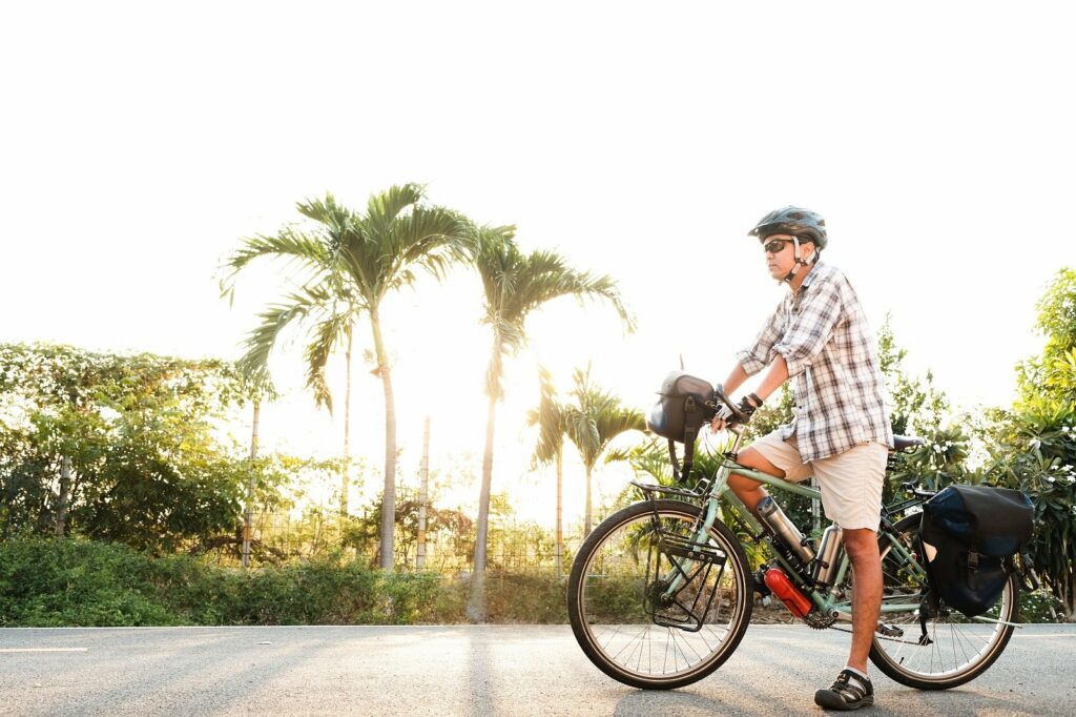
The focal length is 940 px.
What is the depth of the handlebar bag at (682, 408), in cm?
364.1
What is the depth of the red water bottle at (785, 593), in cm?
365.0
